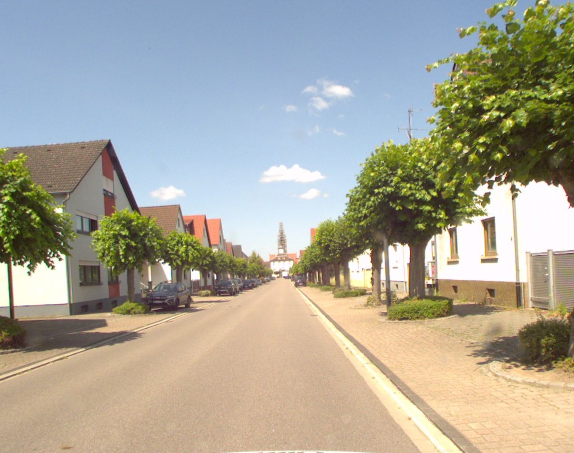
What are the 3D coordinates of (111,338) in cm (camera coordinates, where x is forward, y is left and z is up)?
(1346, 524, -330)

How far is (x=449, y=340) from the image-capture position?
9295 millimetres

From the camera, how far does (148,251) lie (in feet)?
74.7

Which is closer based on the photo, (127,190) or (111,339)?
(111,339)

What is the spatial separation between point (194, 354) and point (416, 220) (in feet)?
24.2

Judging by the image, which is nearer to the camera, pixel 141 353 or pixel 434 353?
pixel 434 353

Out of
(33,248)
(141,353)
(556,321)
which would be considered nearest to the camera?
(556,321)

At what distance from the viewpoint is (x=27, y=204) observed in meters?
11.4

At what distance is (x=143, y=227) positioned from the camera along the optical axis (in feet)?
75.4

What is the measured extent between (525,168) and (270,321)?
1082 centimetres

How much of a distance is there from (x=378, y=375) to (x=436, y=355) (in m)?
1.71

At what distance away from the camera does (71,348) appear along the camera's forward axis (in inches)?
454

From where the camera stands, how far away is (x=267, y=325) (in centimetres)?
1443

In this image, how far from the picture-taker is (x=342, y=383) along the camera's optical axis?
21.2ft

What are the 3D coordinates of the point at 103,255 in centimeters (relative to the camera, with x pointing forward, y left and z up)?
(2307, 920, -147)

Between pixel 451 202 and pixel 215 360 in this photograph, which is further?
pixel 451 202

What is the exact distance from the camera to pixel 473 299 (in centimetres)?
1751

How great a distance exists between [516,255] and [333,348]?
25.0 feet

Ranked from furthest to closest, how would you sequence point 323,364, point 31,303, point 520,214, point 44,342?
point 31,303
point 520,214
point 44,342
point 323,364

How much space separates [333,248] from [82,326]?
1586 centimetres

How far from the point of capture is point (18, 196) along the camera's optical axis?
11.2m

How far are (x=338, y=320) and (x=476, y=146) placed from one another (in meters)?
10.8

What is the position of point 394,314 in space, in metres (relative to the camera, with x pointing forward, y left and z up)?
(13.66, -3.19, -2.63)
